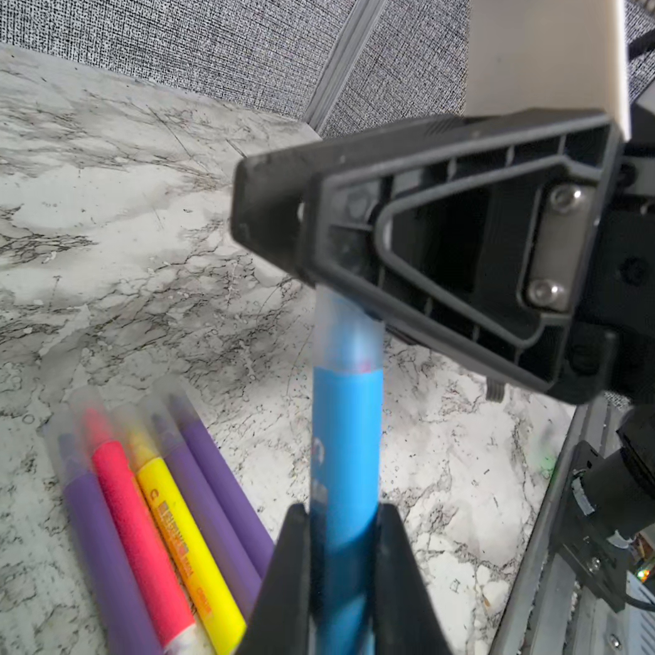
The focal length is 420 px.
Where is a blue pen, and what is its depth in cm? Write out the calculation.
Pixel: (346, 413)
Endpoints: (311, 469), (378, 471)
Apparent size = √((378 - 311)² + (471 - 469)²) = 67 px
True size ≈ 1.3 cm
Distance from the camera = focal length × true size / apparent size = 420 × 1.3 / 67 = 8.1 cm
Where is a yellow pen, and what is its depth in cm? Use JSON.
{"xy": [204, 580], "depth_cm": 20.0}
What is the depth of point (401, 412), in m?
0.386
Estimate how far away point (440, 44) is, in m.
0.774
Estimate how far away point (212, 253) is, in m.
0.401
